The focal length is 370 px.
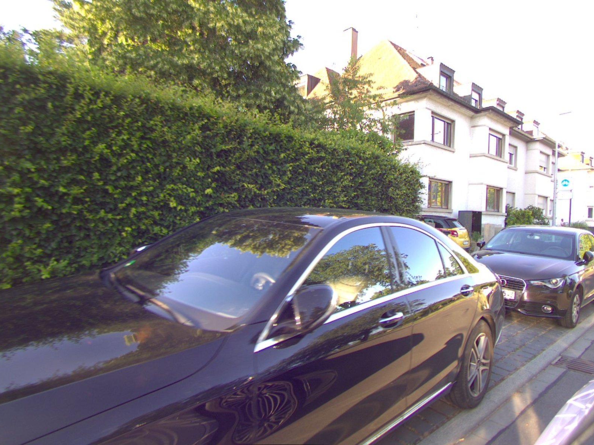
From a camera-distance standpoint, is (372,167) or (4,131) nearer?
(4,131)

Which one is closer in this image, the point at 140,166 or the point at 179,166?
the point at 140,166

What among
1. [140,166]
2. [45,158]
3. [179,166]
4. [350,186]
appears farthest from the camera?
[350,186]

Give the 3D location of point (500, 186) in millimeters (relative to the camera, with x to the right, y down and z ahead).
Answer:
(11694, -2013, 21638)

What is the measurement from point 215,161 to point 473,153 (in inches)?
710

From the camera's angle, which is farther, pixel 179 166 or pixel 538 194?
pixel 538 194

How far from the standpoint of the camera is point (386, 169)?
30.3 feet

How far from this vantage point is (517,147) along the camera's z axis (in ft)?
82.8

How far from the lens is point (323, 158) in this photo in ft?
25.3

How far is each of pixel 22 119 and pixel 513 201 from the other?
1078 inches

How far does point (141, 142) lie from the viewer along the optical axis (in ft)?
16.5

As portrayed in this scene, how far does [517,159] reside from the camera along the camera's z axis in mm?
25229

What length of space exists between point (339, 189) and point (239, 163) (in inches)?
99.2

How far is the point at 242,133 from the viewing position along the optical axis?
6.28 meters

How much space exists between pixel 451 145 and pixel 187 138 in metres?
16.2

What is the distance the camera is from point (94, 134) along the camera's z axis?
4635 mm

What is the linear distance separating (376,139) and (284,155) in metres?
4.64

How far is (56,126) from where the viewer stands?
4.35 metres

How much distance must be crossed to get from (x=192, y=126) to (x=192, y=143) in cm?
25

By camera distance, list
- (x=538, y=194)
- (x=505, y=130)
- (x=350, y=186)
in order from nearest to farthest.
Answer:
(x=350, y=186) < (x=505, y=130) < (x=538, y=194)

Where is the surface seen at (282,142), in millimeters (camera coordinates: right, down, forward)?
(-279, -1485, 7048)

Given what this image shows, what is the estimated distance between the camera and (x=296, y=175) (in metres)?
7.23

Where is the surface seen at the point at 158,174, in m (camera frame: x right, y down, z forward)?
(-2.04, -0.68, 5.33)
